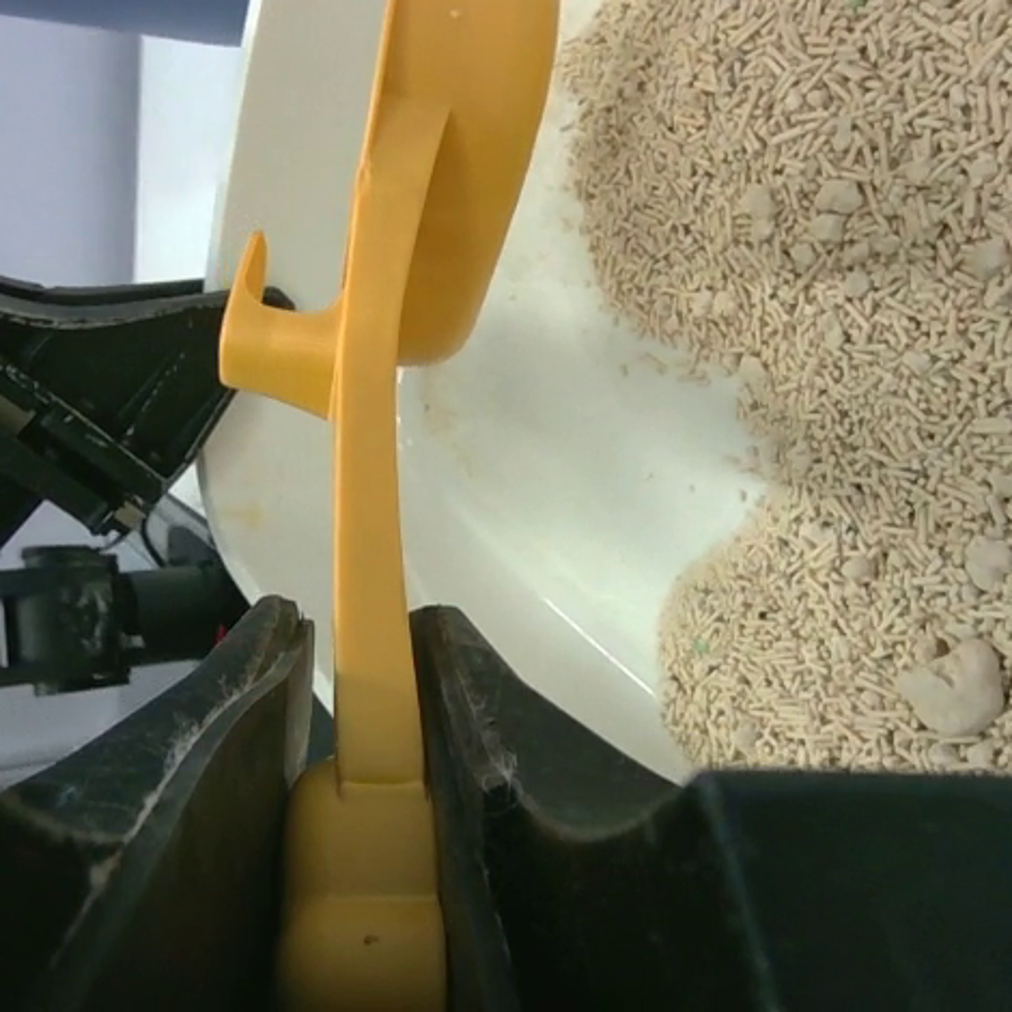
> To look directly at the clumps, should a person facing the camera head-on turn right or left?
left
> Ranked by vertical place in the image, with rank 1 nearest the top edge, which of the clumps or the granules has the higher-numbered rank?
the clumps
